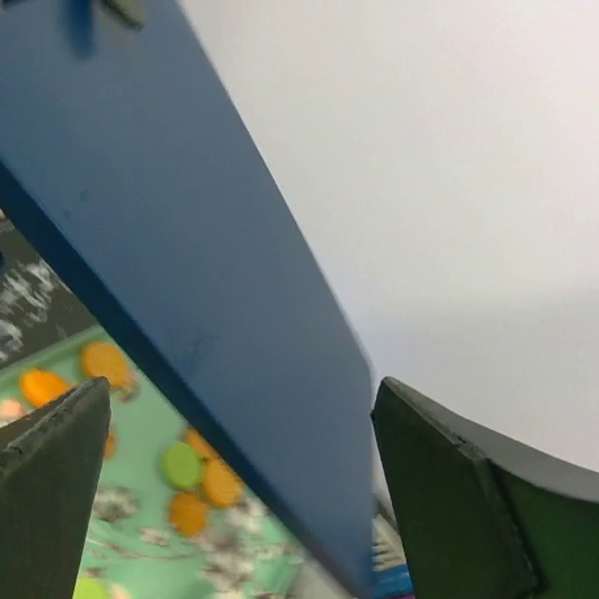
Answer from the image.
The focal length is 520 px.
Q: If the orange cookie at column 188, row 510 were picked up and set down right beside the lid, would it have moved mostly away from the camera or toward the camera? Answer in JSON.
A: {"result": "toward the camera"}
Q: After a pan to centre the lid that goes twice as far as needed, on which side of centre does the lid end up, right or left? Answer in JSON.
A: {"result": "right"}
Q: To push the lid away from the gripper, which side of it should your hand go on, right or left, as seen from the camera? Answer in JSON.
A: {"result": "right"}
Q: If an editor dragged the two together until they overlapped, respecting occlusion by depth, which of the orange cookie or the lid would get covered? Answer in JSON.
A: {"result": "the orange cookie"}
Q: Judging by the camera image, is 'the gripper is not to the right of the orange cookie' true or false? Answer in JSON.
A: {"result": "false"}
